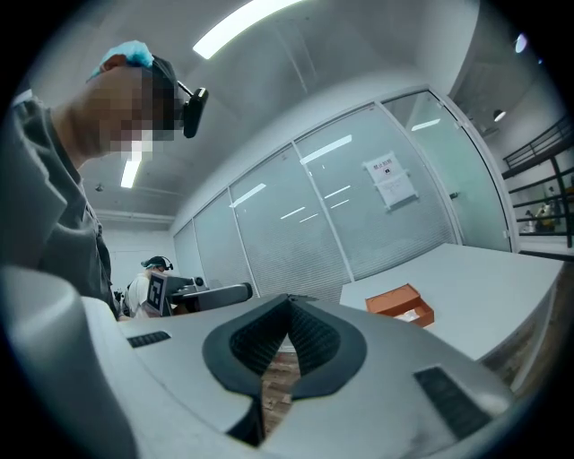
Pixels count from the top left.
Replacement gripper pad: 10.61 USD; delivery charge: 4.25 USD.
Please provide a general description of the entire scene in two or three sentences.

The photograph shows an indoor workspace seen through a wide-angle lens, with dark gripper jaws in the foreground and a white table bearing an open orange-brown box to the right. A person wearing head-mounted equipment stands on the left with the face pixelated, and another person is visible in the background. A row of frosted glass panels, one of which bears a paper notice, extends along the far side of the room.

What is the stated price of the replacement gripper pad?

10.61 USD

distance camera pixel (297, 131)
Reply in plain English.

The estimated depth of pixel (297, 131) from the camera is 1.42 m.

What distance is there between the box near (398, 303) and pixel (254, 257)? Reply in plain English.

The straight-line distance between the box near (398, 303) and pixel (254, 257) is 1.45 m.

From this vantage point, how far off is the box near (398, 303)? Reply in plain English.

The box near (398, 303) lies at roughly 0.44 m from the camera.

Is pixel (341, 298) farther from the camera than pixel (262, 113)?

no

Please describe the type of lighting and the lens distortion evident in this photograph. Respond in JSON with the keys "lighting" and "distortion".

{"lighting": "bright artificial light from linear ceiling fixtures", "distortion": "strong fisheye curvature with dark corners"}

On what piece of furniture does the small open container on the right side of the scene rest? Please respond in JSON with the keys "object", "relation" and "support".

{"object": "open orange-brown box", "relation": "on", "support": "white table"}

